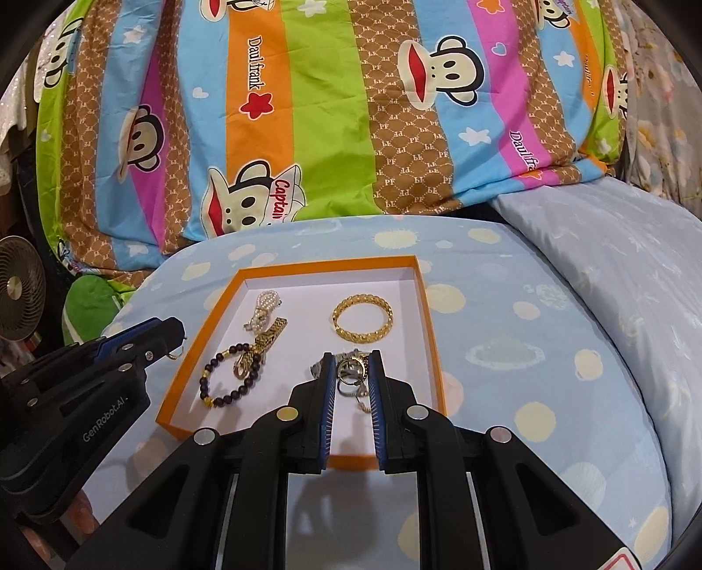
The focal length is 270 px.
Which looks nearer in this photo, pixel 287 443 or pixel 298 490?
pixel 287 443

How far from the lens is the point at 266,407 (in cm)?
19.4

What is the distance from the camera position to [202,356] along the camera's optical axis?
22.2 cm

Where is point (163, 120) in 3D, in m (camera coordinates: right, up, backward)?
(-0.477, 0.443, -0.451)

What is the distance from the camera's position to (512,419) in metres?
0.156

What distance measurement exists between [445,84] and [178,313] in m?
0.628

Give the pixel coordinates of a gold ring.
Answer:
(351, 368)

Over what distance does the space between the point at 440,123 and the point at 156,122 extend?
0.674m

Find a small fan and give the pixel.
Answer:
(16, 289)

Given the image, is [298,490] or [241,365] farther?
[241,365]

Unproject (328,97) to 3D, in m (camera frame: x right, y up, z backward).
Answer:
(-0.047, 0.382, -0.423)

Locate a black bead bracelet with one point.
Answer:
(231, 379)

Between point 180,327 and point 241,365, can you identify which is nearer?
point 180,327

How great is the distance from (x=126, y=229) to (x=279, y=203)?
38.6cm

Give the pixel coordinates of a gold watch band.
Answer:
[267, 335]

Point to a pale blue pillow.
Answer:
(614,262)

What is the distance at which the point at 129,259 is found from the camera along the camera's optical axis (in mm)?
465

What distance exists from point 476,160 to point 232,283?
0.451m

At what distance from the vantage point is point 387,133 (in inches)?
17.47

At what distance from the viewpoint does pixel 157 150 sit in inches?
18.81

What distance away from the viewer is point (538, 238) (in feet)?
0.994

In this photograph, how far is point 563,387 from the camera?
0.534 feet
